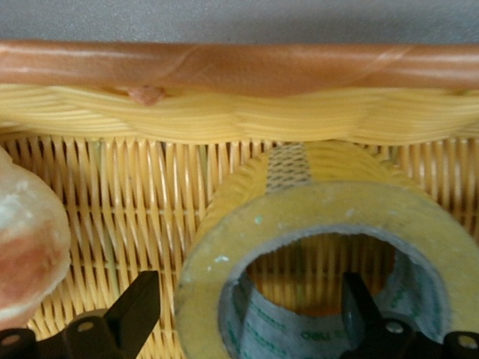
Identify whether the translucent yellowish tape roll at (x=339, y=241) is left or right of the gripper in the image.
Right

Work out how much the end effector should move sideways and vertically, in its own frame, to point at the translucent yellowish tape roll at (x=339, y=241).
Right: 43 millimeters, then up: 24 millimeters

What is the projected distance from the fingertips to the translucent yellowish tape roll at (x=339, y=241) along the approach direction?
Approx. 6 millimeters

